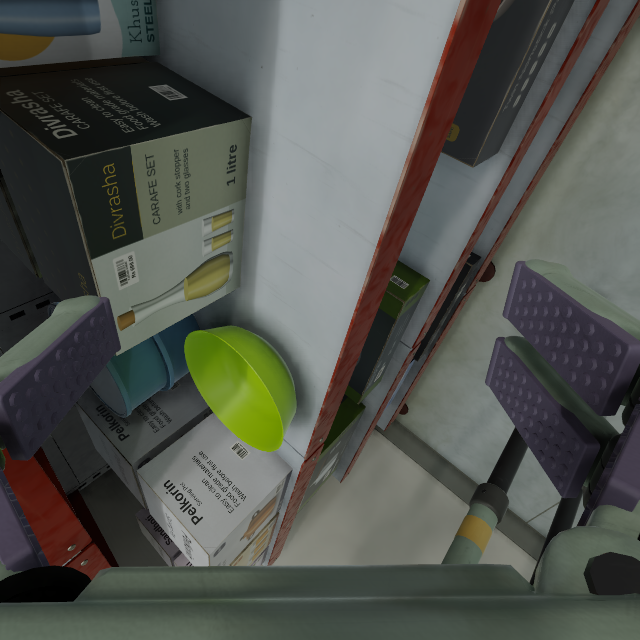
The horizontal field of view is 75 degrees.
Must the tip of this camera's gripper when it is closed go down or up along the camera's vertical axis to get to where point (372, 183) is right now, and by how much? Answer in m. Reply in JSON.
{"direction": "up", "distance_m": 0.126}

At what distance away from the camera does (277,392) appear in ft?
1.87

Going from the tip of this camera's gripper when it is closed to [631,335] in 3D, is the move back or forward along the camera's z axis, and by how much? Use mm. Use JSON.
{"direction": "back", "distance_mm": 47}

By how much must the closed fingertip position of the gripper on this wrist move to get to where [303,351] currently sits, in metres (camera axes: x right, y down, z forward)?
(-0.020, 0.043, 0.449)

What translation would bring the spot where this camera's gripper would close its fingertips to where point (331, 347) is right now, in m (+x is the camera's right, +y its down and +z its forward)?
(0.018, 0.034, 0.403)

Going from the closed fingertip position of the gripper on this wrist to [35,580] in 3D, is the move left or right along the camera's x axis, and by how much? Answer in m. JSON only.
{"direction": "left", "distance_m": 0.031}

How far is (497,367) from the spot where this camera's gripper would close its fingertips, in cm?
6.2

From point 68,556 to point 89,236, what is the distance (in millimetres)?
466

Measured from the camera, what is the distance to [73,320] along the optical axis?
0.361 ft

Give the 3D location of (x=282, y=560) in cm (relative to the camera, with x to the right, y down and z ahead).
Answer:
(-13.1, 83.7, 143.5)

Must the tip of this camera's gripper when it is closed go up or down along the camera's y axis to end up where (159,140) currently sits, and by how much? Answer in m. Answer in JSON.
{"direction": "up", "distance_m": 0.160}

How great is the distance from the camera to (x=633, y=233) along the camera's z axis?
97.5 cm

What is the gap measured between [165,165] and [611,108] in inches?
38.55

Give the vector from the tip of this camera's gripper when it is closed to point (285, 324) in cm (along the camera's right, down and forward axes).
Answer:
(-4.5, 0.5, 44.6)

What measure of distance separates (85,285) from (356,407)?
89.3 cm

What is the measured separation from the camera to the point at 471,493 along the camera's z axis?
67.78 inches

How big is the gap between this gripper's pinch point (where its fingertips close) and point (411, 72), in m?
0.27

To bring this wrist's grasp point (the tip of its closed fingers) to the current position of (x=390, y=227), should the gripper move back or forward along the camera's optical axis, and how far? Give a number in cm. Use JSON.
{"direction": "forward", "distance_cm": 25.8}

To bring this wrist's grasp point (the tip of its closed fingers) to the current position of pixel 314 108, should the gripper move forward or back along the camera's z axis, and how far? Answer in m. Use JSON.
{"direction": "forward", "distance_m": 0.247}

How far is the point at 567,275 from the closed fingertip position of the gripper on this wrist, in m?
0.07
